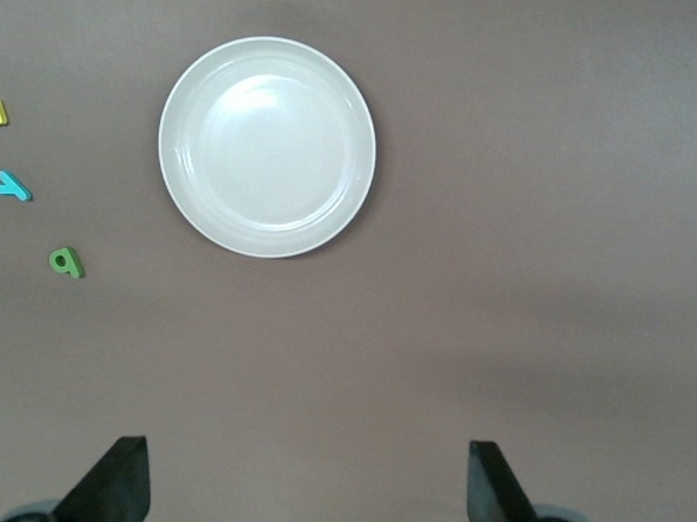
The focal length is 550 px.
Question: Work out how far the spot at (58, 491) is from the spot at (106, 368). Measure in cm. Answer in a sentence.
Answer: A straight line from the spot at (58, 491) to the spot at (106, 368) would be 16.7 centimeters long.

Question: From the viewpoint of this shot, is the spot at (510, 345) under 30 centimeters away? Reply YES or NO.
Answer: NO

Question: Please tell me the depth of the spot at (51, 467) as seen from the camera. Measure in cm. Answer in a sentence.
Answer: In camera coordinates, the spot at (51, 467) has a depth of 60.6 centimeters.

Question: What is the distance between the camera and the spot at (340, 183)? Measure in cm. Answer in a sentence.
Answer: From the viewpoint of this photo, the spot at (340, 183) is 51.4 centimeters away.

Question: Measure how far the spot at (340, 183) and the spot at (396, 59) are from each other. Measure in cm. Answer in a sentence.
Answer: Measured in 3D, the distance from the spot at (340, 183) to the spot at (396, 59) is 12.4 centimeters.

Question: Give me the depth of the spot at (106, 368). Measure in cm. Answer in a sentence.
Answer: From the lens, the spot at (106, 368) is about 57.6 centimeters away.

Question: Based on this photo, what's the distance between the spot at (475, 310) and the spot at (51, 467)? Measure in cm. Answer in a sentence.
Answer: The segment joining the spot at (475, 310) and the spot at (51, 467) has a length of 49.8 centimeters.

